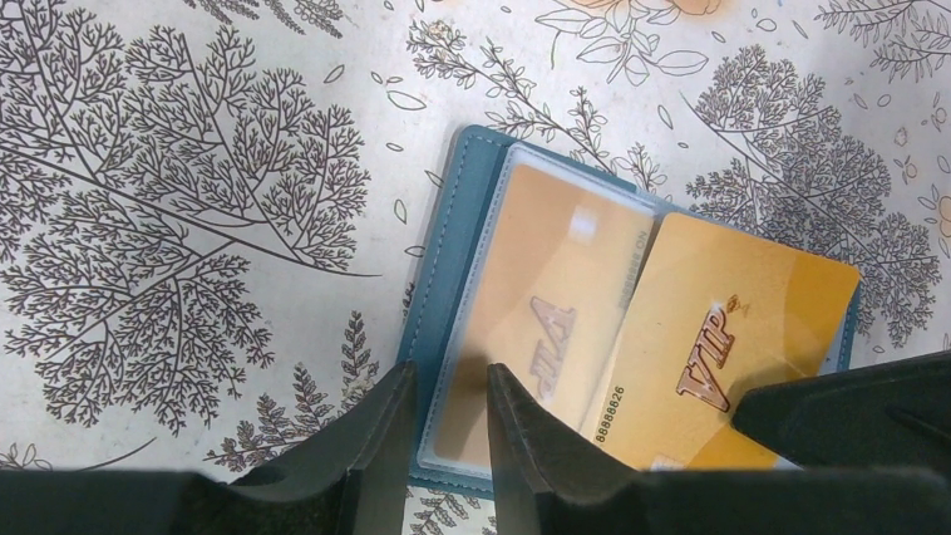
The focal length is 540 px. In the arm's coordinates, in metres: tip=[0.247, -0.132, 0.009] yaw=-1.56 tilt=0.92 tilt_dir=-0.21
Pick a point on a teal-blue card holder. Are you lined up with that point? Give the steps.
Teal-blue card holder: pixel (440, 289)
Going straight down, the gripper lands at: (449, 373)
Gap right in the picture ≈ -0.003 m
Gap up in the picture ≈ 0.023 m
Picture right, in the arm's axes = (cos(yaw), sin(yaw)) = (cos(-1.56), sin(-1.56)) = (0.011, -1.000)
Picture up, in the arm's axes = (-sin(yaw), cos(yaw)) = (1.000, 0.011)
Move = gap right × picture right + gap up × picture up = -0.003 × (0.011, -1.000) + 0.023 × (1.000, 0.011) = (0.023, 0.003) m
New position = tip + move = (0.247, -0.132) + (0.023, 0.003) = (0.270, -0.129) m
Distance to move = √(0.023² + 0.003²) = 0.023 m
Lined up (within 0.02 m)? 0.023 ≥ 0.02, so no
